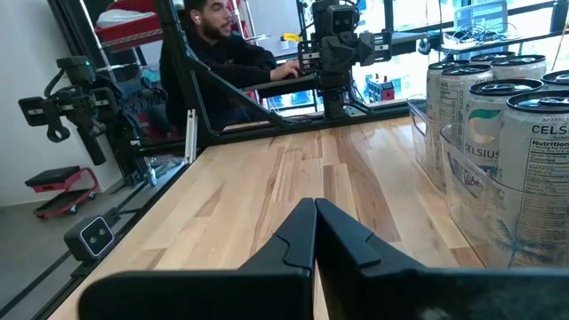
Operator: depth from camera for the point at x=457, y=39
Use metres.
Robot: 2.42
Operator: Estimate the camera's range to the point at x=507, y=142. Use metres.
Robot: 0.22
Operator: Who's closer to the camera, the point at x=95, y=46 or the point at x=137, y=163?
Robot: point at x=95, y=46
